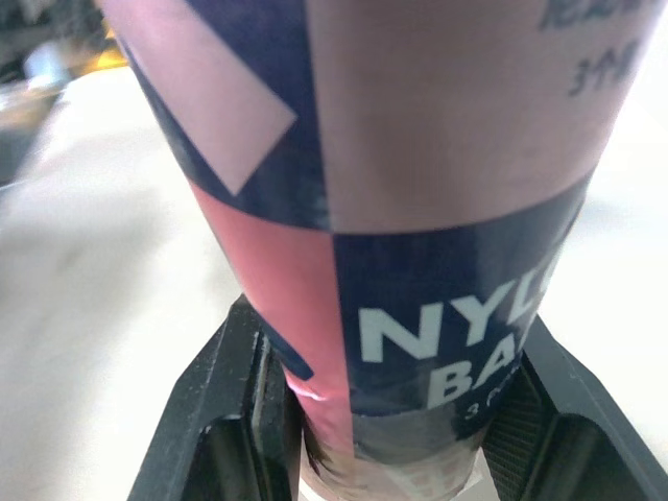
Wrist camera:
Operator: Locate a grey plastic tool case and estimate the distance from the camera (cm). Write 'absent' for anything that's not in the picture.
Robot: absent
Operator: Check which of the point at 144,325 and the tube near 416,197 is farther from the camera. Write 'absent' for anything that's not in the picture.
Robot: point at 144,325
